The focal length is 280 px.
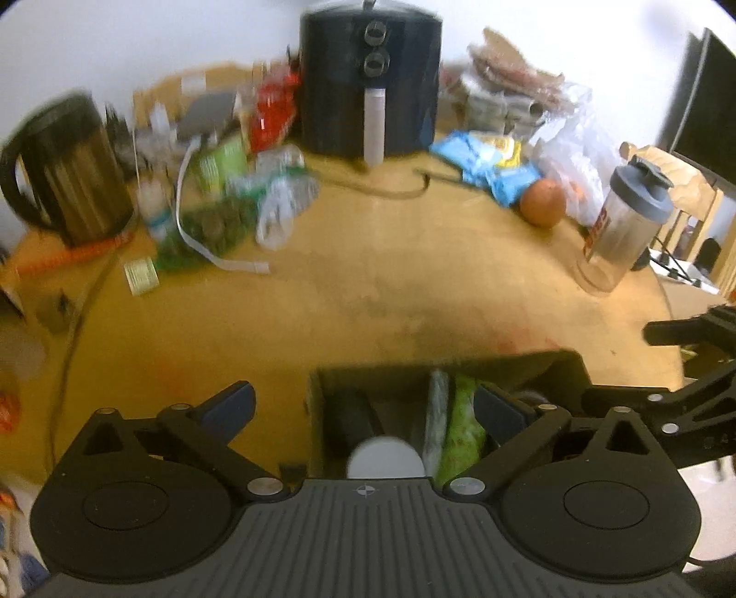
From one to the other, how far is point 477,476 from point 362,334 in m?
0.243

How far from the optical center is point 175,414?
0.261ft

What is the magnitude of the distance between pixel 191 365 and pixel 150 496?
249 millimetres

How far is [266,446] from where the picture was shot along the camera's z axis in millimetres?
222

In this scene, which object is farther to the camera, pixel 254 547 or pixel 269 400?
pixel 269 400

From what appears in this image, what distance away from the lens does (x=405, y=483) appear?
5.8cm

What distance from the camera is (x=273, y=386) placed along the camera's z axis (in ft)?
0.845

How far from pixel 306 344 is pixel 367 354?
0.059 metres

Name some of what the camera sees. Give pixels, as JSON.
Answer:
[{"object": "wooden chair", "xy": [694, 202]}]

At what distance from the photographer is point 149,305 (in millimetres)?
290

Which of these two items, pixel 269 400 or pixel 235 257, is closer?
pixel 269 400

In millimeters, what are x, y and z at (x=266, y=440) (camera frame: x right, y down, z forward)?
(-83, 118, 225)

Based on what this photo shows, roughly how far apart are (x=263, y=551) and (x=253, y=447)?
0.213 m

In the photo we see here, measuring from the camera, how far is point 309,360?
27.7 cm

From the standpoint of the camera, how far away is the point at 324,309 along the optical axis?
1.027 ft

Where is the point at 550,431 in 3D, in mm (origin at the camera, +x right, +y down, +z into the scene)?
(54, 39, 71)

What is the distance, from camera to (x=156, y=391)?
0.234m

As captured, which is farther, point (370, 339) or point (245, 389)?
point (370, 339)
